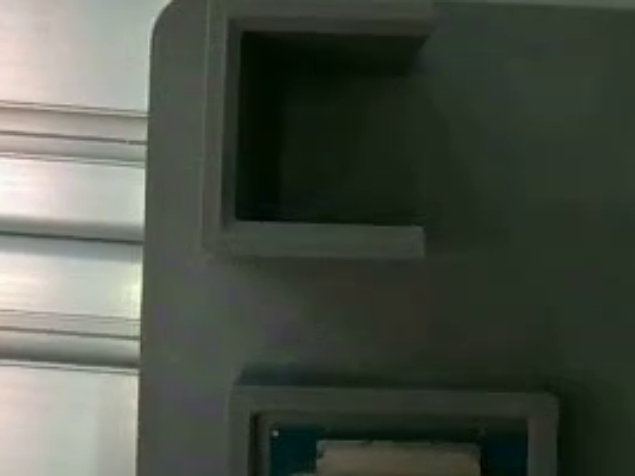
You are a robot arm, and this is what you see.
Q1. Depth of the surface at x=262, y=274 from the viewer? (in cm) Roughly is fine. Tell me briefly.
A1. 18cm from the camera.

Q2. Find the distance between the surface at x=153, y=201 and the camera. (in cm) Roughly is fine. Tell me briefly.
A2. Somewhere near 18cm.

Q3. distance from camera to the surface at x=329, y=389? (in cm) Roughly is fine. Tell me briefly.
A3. Estimated at 17cm.

